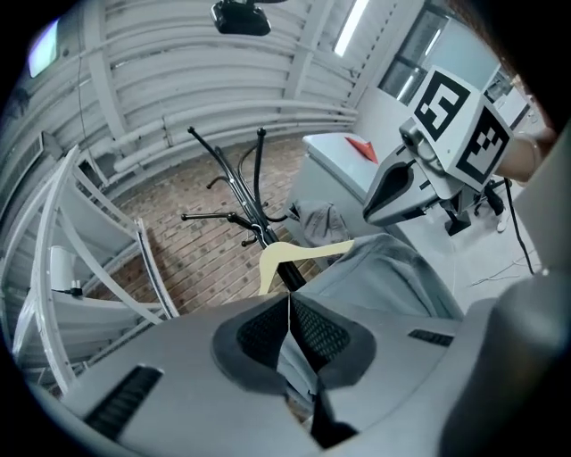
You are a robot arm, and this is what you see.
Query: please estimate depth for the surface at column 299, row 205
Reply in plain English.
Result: I'd estimate 38.2cm.
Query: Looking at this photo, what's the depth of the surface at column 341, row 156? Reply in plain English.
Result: Its depth is about 42.5cm.
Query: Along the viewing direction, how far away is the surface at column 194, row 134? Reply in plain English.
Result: Roughly 30.7cm from the viewpoint.
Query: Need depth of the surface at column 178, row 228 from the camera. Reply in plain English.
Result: 75.1cm, roughly.
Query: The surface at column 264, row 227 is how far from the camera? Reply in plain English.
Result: 36.4cm from the camera.
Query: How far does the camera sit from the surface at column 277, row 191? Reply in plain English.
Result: 110.6cm.
